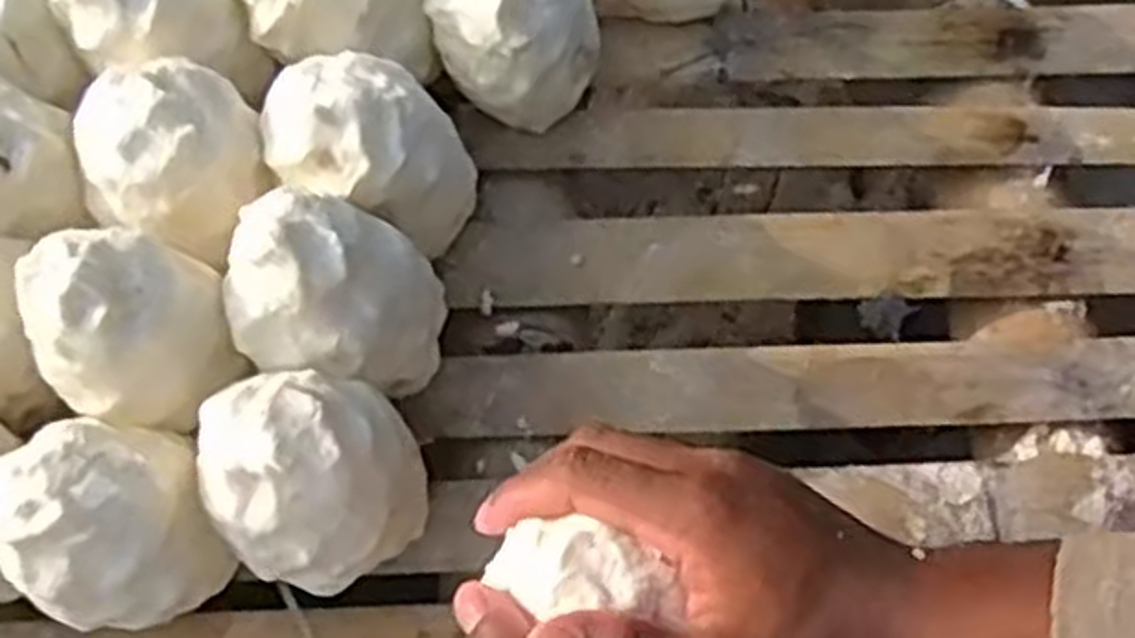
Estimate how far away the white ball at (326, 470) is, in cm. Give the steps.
Opposite edges: (197, 480), (427, 480)
Physical size: about 9.8 cm
Size in the image = 427 - 197 = 230 px
Focal length: about 1210 px
Distance from the camera = focal length * physical size / size in the image = 1210 * 9.8 / 230 = 51.6 cm
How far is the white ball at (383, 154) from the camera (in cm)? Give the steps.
Opposite edges: (267, 92), (476, 200)
Physical size: about 11.2 cm
Size in the image = sqrt((476 - 267)^2 + (200 - 92)^2) = 235 px
Distance from the camera = focal length * physical size / size in the image = 1210 * 11.2 / 235 = 57.7 cm
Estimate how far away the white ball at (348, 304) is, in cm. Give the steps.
Opposite edges: (227, 268), (447, 314)
Physical size: about 10.1 cm
Size in the image = sqrt((447 - 227)^2 + (314 - 268)^2) = 225 px
Distance from the camera = focal length * physical size / size in the image = 1210 * 10.1 / 225 = 54.3 cm
